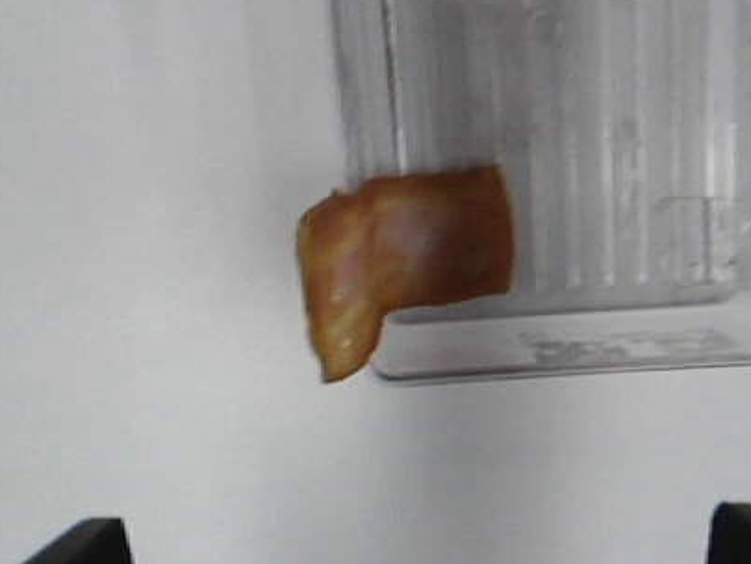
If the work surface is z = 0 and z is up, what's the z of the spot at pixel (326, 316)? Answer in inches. 3.4
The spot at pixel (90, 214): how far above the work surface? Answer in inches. 0.0
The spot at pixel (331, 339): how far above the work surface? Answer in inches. 3.4
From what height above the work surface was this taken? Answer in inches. 11.6
